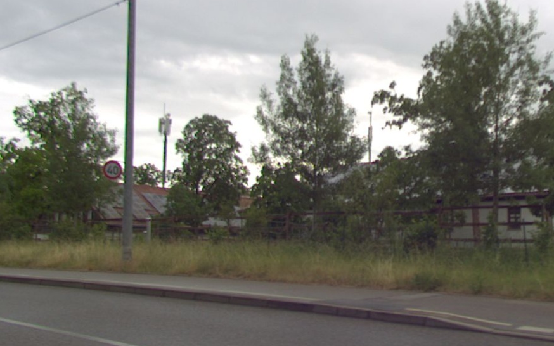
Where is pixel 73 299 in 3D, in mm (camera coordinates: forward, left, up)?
(13302, 3988, -2481)

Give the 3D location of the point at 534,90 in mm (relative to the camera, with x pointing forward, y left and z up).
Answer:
(16409, -6959, 2195)

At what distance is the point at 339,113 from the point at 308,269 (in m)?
9.08

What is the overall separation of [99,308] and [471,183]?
11085mm

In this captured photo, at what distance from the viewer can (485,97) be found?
57.9ft

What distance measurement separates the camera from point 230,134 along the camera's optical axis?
67.9 meters

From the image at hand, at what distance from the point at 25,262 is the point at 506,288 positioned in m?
18.0

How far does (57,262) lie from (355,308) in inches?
631

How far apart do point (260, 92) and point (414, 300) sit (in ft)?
46.1

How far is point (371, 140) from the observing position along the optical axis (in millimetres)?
23364

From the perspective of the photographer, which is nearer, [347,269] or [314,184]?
[347,269]

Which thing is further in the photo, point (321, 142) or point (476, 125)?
point (321, 142)

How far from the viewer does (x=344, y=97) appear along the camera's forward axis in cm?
2362

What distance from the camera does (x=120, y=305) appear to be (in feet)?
39.0

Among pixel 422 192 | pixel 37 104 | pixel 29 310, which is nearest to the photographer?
pixel 29 310

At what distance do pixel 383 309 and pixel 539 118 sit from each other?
10.9 metres

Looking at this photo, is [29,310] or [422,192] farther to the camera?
[422,192]

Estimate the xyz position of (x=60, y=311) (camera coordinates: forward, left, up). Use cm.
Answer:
(1139, 363, -232)

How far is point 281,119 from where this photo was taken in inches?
953

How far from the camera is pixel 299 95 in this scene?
23.4 metres

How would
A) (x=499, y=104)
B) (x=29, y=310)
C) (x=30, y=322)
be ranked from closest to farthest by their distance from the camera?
(x=30, y=322) → (x=29, y=310) → (x=499, y=104)

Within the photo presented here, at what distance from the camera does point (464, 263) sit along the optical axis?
48.5ft

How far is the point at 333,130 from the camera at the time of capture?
21.0 metres
